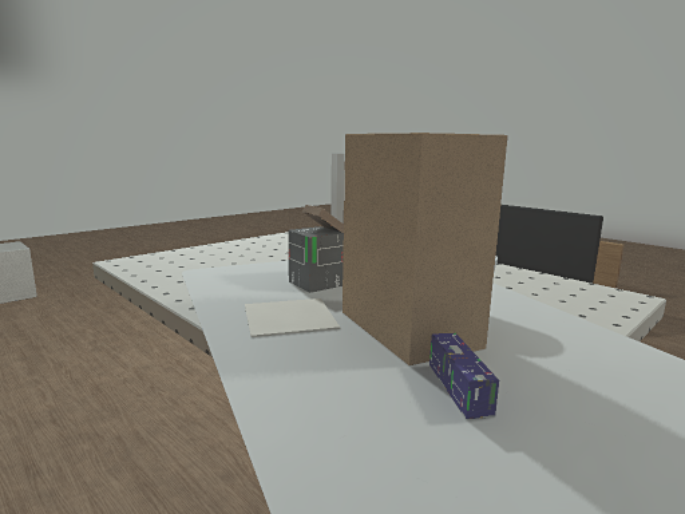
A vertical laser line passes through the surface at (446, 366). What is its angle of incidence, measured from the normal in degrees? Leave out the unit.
89
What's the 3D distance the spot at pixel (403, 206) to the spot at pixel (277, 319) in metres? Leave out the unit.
0.217
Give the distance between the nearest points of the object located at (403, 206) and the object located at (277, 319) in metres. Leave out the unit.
0.016
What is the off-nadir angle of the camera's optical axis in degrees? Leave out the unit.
76
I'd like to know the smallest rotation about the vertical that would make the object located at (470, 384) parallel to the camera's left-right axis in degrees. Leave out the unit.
82
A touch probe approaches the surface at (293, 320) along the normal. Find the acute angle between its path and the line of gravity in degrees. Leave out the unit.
0
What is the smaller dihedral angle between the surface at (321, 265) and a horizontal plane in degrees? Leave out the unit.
90
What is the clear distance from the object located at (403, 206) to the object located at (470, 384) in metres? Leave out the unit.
0.007
